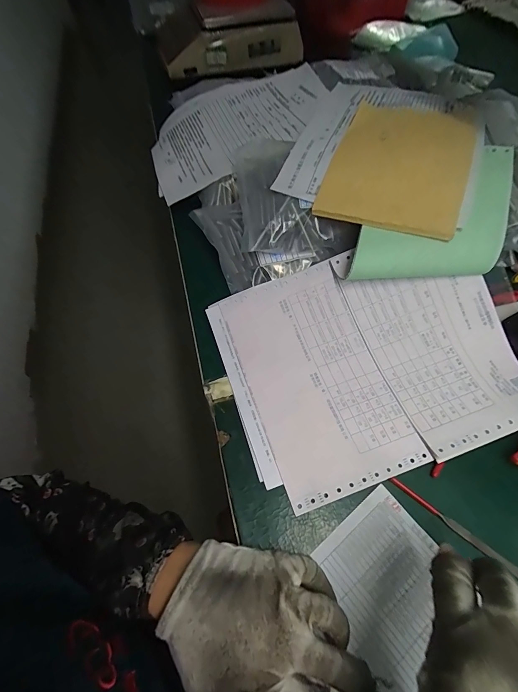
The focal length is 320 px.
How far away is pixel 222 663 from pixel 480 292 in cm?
39.7

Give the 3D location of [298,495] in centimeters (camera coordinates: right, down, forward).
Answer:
(3.6, 13.4, 28.2)

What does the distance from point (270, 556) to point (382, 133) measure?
0.466 meters

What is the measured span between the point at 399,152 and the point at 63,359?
1658 millimetres

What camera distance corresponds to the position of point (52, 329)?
1.511m

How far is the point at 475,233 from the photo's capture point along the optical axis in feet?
1.059

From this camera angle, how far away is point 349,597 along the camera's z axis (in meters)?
0.244

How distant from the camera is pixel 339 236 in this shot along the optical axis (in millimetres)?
380

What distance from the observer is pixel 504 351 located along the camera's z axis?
337 mm

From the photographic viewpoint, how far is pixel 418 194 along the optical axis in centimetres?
33.2

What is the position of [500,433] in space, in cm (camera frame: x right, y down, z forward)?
(22.6, 8.2, 29.3)

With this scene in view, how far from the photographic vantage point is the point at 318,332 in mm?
360

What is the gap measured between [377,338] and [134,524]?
298 millimetres

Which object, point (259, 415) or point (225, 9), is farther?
point (225, 9)

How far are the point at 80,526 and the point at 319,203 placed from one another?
1.270 feet

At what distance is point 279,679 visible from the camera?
0.197 metres

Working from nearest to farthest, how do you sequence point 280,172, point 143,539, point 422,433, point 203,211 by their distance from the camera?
point 143,539 < point 422,433 < point 280,172 < point 203,211

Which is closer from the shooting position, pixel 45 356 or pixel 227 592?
pixel 227 592

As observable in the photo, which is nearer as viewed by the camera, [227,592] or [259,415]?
[227,592]

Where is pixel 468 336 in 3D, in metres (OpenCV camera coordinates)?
(0.229, -0.010, 0.346)

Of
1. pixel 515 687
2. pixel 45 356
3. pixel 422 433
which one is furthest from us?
pixel 45 356

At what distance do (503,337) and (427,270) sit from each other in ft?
0.356

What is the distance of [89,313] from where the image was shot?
4.898ft
